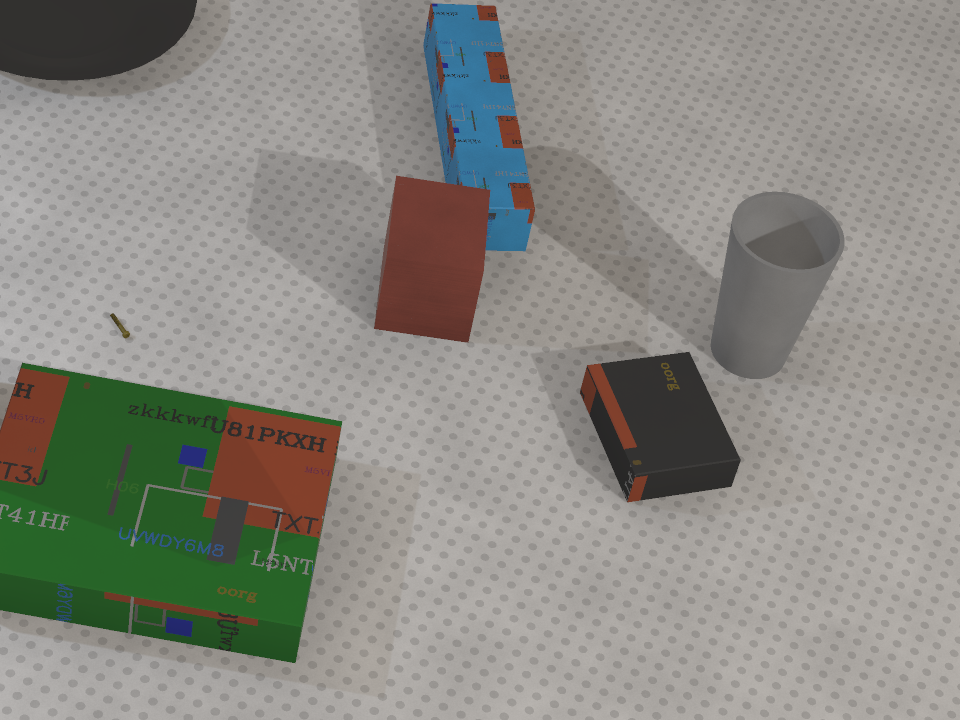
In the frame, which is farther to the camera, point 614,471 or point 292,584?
point 614,471

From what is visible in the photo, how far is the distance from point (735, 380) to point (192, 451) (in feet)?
1.19

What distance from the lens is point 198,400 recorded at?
1.45m

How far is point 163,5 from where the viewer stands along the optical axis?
1.73 m

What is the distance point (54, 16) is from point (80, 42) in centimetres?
3.2

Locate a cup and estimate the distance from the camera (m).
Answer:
(767, 291), 1.515 m

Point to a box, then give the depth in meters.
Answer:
[659,426], 1.507 meters

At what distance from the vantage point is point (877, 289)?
1657 mm

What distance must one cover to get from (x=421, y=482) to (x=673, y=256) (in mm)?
272

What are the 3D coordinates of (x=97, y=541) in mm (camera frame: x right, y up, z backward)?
(-212, -100, -1374)

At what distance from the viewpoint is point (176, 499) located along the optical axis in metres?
1.40

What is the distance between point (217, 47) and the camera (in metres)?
1.72

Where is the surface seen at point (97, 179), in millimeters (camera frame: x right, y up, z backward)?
(-249, 118, -1617)

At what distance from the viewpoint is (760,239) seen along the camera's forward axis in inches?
61.64

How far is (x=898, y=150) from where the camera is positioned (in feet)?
5.77

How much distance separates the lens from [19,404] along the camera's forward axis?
1.43 meters

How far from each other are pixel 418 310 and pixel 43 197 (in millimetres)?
258

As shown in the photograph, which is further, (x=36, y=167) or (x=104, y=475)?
(x=36, y=167)
